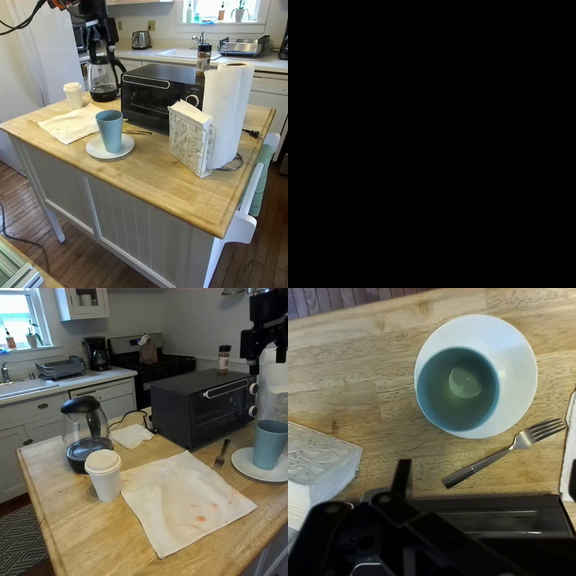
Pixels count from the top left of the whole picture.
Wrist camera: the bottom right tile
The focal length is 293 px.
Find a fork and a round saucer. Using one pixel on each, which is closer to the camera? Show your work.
Fork: at (483, 464), depth: about 46.1 cm
Round saucer: at (518, 376), depth: about 41.2 cm
Depths: 41.2 < 46.1
Closer: round saucer
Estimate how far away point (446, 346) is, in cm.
41.5
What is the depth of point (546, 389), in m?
0.417
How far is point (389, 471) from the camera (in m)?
0.492
